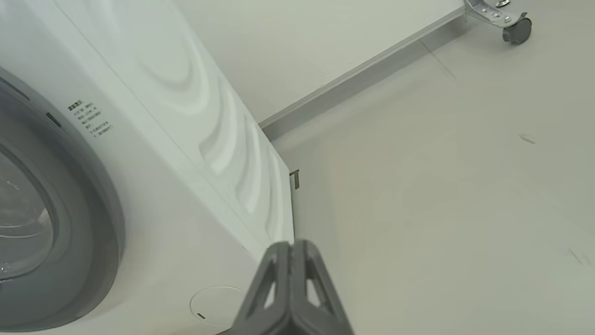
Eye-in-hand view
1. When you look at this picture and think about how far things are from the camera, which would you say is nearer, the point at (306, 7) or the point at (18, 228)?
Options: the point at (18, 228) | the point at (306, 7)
the point at (18, 228)
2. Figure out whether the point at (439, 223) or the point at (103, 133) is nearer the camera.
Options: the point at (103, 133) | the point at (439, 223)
the point at (103, 133)
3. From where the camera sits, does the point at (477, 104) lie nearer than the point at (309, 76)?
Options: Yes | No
Yes
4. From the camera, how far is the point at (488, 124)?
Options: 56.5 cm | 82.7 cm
82.7 cm
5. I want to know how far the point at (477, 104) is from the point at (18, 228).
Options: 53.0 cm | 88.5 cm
88.5 cm
